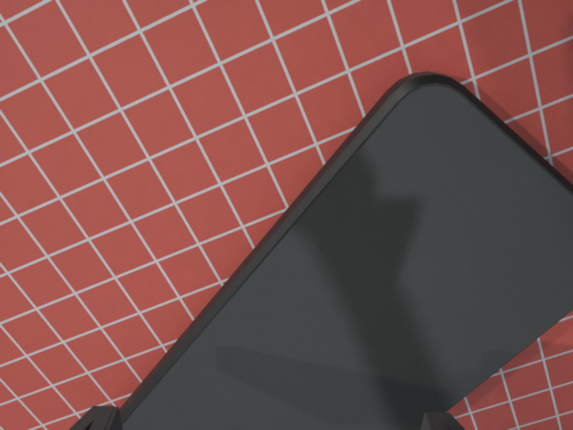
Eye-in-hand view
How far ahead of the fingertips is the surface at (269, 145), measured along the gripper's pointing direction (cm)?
3.5 centimetres.
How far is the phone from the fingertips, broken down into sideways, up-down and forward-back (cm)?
2.6 centimetres to the right, 1.8 centimetres up, 2.6 centimetres forward.
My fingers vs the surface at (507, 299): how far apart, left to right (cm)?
5.9 centimetres to the right.
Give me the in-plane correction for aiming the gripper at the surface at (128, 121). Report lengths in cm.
3.3 centimetres to the left, 5.6 centimetres up.
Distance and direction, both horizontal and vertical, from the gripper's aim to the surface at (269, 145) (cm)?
0.1 centimetres to the left, 5.0 centimetres up.
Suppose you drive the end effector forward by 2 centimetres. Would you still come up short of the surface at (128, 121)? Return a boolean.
True
